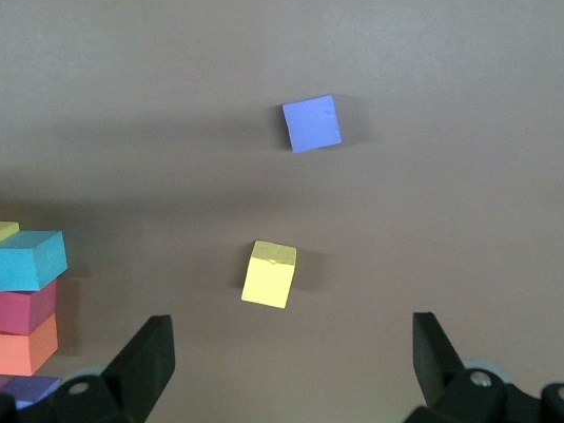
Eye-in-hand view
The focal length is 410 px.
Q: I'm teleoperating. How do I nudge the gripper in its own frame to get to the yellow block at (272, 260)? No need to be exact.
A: left 0.05 m, down 0.10 m, forward 0.35 m
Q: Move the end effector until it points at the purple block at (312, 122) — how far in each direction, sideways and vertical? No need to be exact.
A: right 0.00 m, up 0.08 m
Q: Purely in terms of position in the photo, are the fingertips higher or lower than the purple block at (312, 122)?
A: lower
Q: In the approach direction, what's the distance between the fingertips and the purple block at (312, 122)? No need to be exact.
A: 0.33 m
